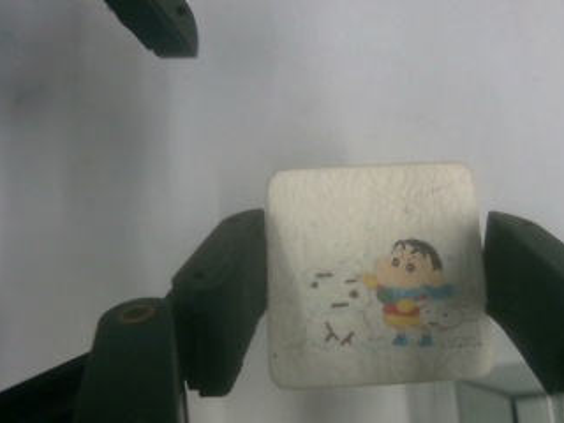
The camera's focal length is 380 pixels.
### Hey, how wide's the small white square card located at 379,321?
Around 5.1 cm.

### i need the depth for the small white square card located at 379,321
Around 8.9 cm.

